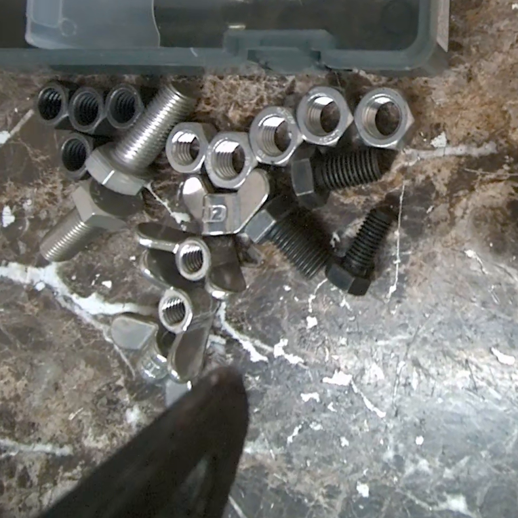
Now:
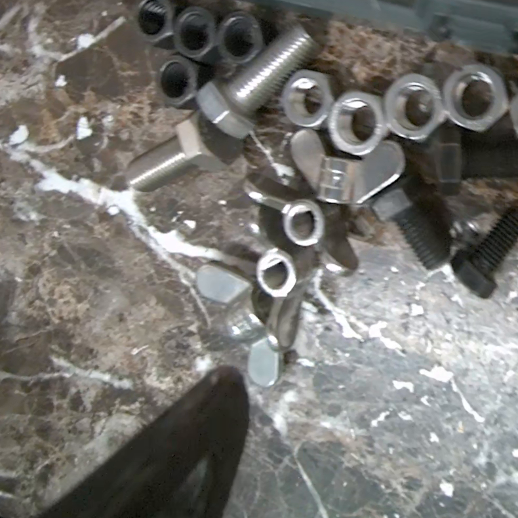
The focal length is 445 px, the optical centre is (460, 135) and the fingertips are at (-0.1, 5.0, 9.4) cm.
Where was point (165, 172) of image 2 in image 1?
[74, 240]
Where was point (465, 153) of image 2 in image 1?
[318, 165]
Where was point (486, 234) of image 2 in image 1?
[354, 237]
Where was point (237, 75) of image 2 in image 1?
[121, 139]
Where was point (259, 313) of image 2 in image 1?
[163, 352]
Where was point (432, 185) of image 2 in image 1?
[296, 201]
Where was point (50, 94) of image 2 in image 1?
out of view
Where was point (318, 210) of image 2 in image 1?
[203, 244]
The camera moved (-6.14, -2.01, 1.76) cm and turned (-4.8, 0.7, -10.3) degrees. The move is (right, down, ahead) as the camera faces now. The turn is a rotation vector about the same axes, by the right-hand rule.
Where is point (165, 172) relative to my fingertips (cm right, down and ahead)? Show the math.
In image 1: (74, 240)
Lens distortion: small
Without the rotation = (74, 240) rotated by (4.8, -0.7, 10.3) degrees = (59, 132)
Shift in x = 59 - 165 = -106 px
Pixels from centre = 59 - 460 = -401 px
Depth = (focal length · move right - pixels from centre · move ahead) / shift = (445 · (-6.14) - (-401) · 1.76) / (-106) = (-2732.3 - (-705.76)) / (-106) = -2026.54 / (-106) = 19.1 cm
Right of the camera = (x - centre x) · depth / focal length = (165 - 460) · 19.1 / 445 = -12.7 cm
Down from the camera = (y - centre y) · depth / focal length = (172 - 135) · 19.1 / 445 = 1.6 cm
Offset = (right, down, depth) - fingertips = (-12.7, 1.6, 19.1) - (-0.1, 5.0, 9.4) = (-12.6, -3.4, 9.7) cm
Is that point where the fingertips would close? no
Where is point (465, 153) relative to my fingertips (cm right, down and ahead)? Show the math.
In image 1: (318, 165)
Lens distortion: small
Without the rotation = (318, 165) rotated by (4.8, -0.7, 10.3) degrees = (312, 101)
Shift in x = 312 - 465 = -153 px
Pixels from centre = 312 - 460 = -148 px
Depth = (focal length · move right - pixels from centre · move ahead) / shift = (445 · (-6.14) - (-148) · 1.76) / (-153) = (-2732.3 - (-260.48)) / (-153) = -2471.82 / (-153) = 16.2 cm
Right of the camera = (x - centre x) · depth / focal length = (465 - 460) · 16.2 / 445 = 0.2 cm
Down from the camera = (y - centre y) · depth / focal length = (153 - 135) · 16.2 / 445 = 0.7 cm
Offset = (right, down, depth) - fingertips = (0.2, 0.7, 16.2) - (-0.1, 5.0, 9.4) = (0.3, -4.3, 6.8) cm
Is that point where the fingertips would close? no
